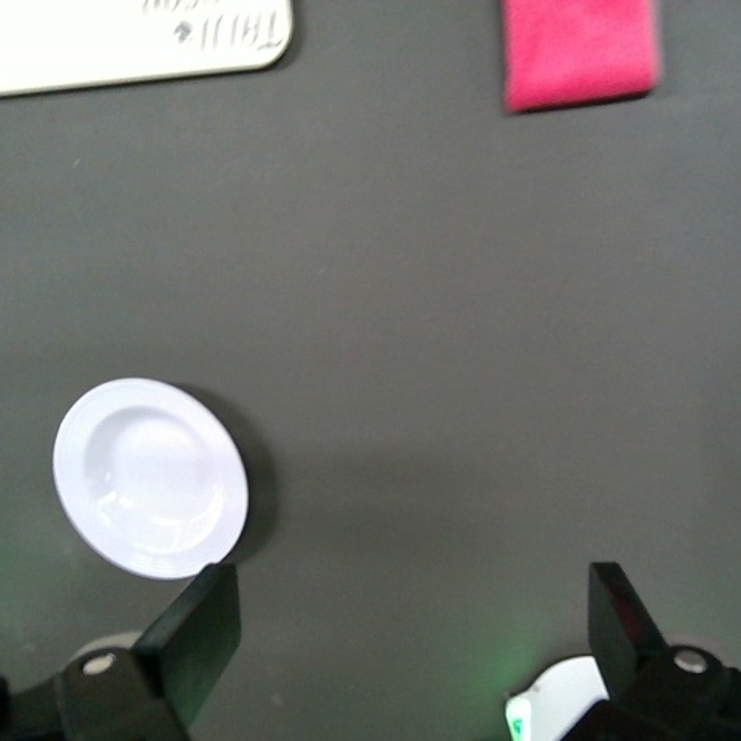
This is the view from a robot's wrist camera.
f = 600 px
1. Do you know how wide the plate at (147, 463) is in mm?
221 millimetres
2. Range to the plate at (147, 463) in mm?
643 millimetres
